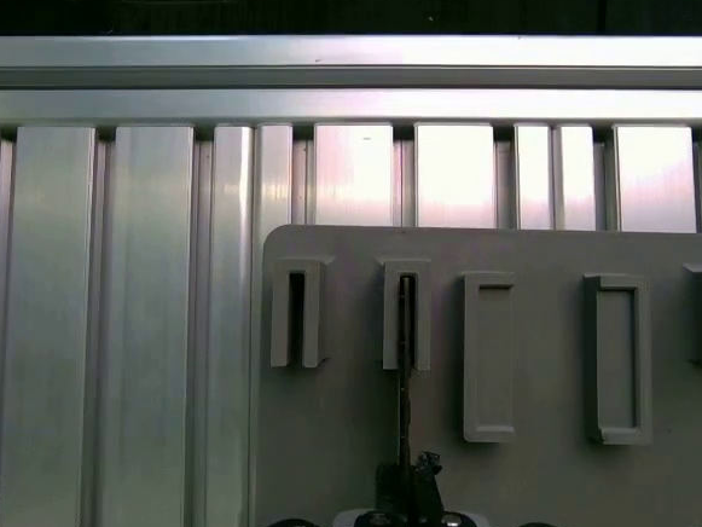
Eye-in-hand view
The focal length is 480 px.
[request] depth from camera for point (654, 25)
(A) 81 inches
(B) 39 inches
[reply] (B)
[request] Let me check the distance from point (104, 319) to point (355, 294).
(A) 4 inches
(B) 3 inches
[reply] (A)
[request] How far away from the viewer does point (355, 294) sit?
(A) 7 inches
(B) 10 inches
[reply] (A)
[request] What is the depth value of point (56, 376)?
(A) 2 inches
(B) 7 inches
(C) 4 inches
(D) 1 inch
[reply] (B)
[request] Please report the distance between the lens and point (334, 96).
(A) 4 inches
(B) 7 inches
[reply] (B)
[request] Tell me if point (92, 128) is beyond 18 inches from the camera.
(A) Yes
(B) No
[reply] (B)
